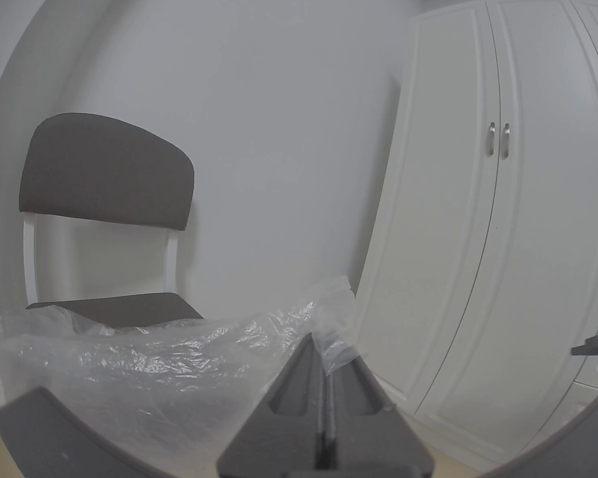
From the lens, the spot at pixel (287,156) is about 71.4 centimetres away.
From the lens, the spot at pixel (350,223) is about 99.0 centimetres away.
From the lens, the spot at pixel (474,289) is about 45.9 centimetres away.
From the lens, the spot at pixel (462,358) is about 45.6 centimetres away.
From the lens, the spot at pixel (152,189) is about 40.3 centimetres away.
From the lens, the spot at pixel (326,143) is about 79.0 centimetres away.
